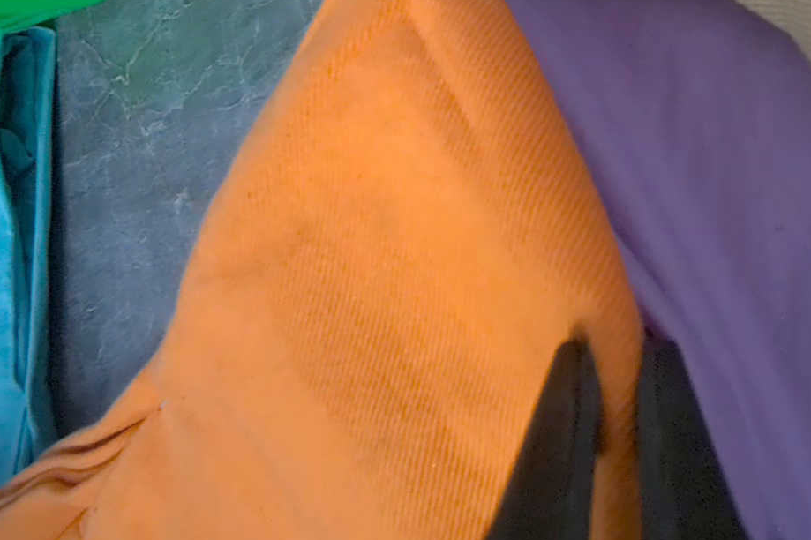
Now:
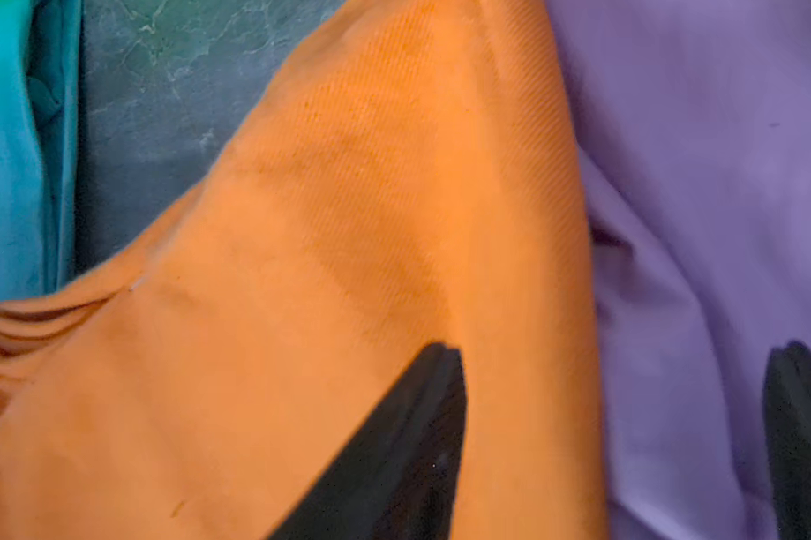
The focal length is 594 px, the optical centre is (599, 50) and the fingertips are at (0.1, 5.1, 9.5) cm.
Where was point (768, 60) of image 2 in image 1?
[781, 149]
